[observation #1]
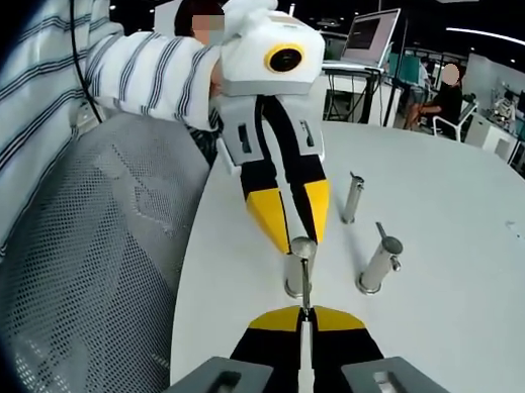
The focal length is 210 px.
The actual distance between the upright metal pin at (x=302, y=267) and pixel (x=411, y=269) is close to 14.4 centimeters.
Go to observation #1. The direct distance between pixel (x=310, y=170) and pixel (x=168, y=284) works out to 20.3 centimeters.
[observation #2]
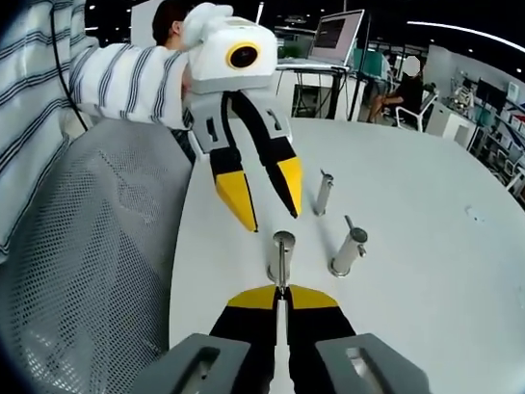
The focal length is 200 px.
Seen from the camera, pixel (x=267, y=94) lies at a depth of 18.3 centimeters.
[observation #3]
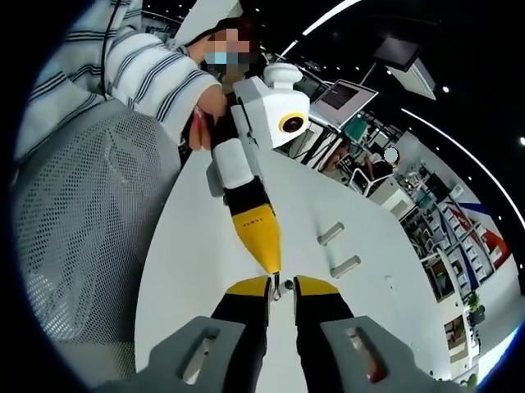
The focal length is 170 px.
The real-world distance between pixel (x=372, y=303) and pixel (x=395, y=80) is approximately 482.3 centimeters.
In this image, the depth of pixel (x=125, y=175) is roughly 16.8 centimeters.
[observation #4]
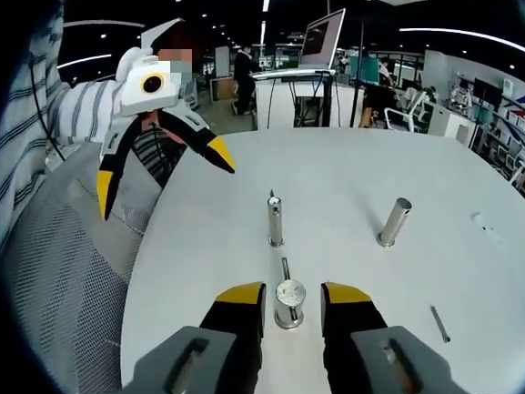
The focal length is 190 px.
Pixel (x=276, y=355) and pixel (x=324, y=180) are 27.1 centimeters apart.
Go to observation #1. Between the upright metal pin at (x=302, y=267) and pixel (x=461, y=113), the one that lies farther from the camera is pixel (x=461, y=113).
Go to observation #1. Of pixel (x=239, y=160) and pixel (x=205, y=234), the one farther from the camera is pixel (x=205, y=234).
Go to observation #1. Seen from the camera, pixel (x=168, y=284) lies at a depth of 22.2 centimeters.
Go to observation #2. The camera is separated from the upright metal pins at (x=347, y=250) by 17.9 centimeters.
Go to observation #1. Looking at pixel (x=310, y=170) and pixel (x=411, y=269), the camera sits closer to pixel (x=310, y=170).
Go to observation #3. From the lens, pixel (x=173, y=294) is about 15.8 centimeters away.
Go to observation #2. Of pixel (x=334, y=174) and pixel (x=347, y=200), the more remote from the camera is pixel (x=334, y=174).
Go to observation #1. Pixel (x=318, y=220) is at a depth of 15.0 centimeters.
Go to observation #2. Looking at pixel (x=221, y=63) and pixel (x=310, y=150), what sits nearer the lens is pixel (x=221, y=63).
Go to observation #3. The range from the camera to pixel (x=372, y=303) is 30.0 centimeters.
